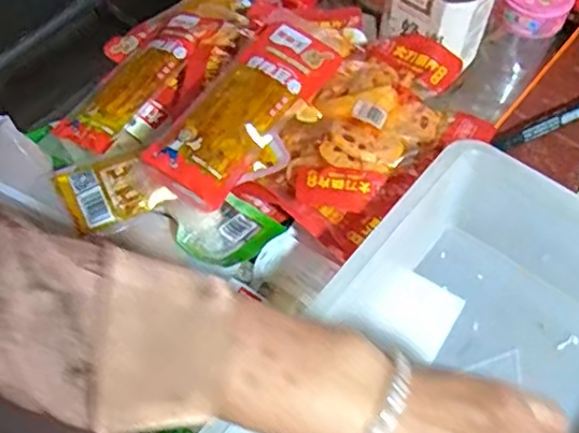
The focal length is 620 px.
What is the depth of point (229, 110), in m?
0.44
